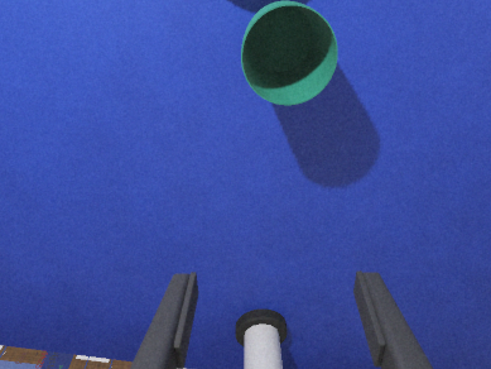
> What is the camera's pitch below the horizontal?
59 degrees
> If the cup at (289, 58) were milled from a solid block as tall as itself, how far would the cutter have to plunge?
8.6 cm
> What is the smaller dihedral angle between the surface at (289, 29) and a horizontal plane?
0 degrees
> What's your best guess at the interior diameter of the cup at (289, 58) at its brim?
8.4 cm
